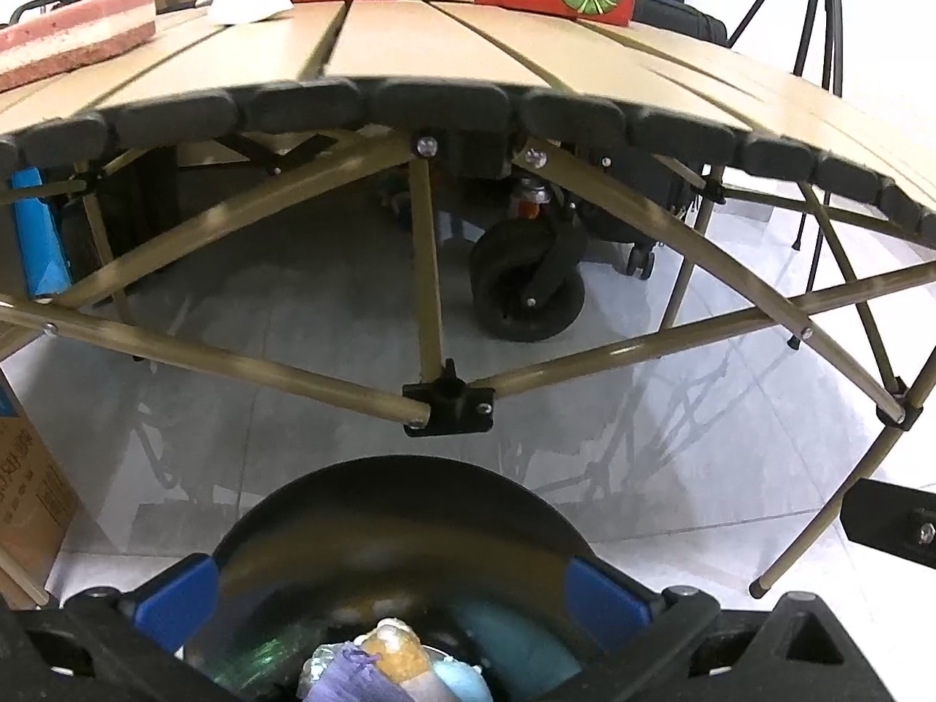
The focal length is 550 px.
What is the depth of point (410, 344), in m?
0.79
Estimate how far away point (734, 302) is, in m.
0.91
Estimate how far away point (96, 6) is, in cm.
15.2
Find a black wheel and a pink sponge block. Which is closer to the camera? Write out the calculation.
Black wheel: pixel (504, 259), depth ≈ 69.7 cm
Pink sponge block: pixel (102, 27), depth ≈ 16.0 cm
Comparison: 16.0 < 69.7
Closer to the camera: pink sponge block
